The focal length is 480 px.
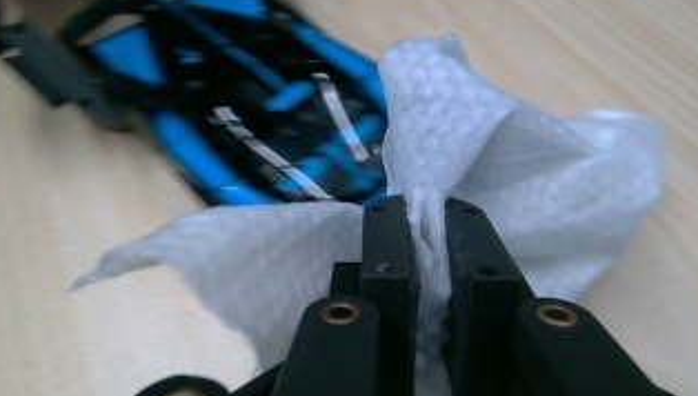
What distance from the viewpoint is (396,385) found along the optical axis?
74mm

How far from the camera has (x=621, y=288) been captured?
11.6cm

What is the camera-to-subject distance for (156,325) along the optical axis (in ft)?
0.44

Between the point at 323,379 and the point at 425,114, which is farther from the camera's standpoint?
the point at 425,114

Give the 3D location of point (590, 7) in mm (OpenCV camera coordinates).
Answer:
(93, -73, 182)

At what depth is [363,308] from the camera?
6.9 cm

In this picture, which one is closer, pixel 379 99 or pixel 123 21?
pixel 379 99

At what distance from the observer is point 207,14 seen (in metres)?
0.16

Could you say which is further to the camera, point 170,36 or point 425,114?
point 170,36

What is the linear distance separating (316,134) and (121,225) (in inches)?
2.72

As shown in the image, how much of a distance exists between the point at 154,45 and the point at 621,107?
0.15 metres

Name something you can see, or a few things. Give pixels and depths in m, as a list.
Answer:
- wipe [521, 156]: 0.102 m

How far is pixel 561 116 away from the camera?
155 millimetres

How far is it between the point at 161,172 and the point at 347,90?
0.07m

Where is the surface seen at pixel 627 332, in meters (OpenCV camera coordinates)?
(0.070, 0.034, 0.117)

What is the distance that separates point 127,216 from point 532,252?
0.396 feet

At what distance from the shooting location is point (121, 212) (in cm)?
15.6

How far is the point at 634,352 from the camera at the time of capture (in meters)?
0.11
